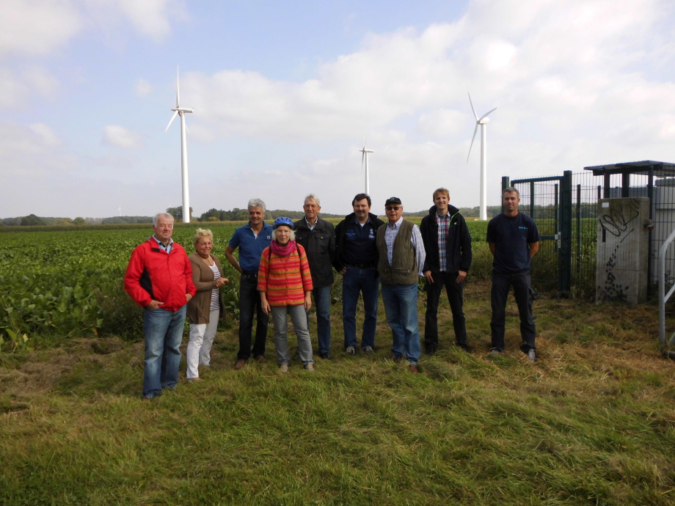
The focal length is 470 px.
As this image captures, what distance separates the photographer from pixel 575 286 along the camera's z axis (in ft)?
28.6

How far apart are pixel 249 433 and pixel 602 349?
4.34 m

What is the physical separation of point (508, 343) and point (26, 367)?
587cm

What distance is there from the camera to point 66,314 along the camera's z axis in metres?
6.76

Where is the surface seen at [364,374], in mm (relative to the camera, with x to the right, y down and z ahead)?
(283, 1283, 4957)

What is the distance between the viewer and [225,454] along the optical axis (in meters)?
3.43

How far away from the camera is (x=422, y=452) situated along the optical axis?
3355mm

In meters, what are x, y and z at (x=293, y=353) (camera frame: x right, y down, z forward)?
(-0.57, 1.29, 6.01)

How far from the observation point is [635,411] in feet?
12.6

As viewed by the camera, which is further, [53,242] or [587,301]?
[53,242]

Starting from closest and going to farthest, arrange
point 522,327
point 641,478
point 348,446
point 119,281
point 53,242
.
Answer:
point 641,478 → point 348,446 → point 522,327 → point 119,281 → point 53,242

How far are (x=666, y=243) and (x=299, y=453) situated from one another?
15.5 ft

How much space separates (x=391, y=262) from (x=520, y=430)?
91.7 inches

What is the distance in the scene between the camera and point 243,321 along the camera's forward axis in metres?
5.64

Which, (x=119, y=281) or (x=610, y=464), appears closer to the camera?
(x=610, y=464)

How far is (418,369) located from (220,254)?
8444 millimetres

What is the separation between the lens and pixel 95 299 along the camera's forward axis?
7.17m

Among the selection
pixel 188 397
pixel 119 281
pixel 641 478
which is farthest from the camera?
pixel 119 281

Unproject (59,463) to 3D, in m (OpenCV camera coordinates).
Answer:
(-1.98, 1.50, 3.34)

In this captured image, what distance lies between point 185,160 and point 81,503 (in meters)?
43.0

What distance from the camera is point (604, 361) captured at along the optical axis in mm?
5184

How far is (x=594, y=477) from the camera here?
9.62ft

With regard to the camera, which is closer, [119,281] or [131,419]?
[131,419]
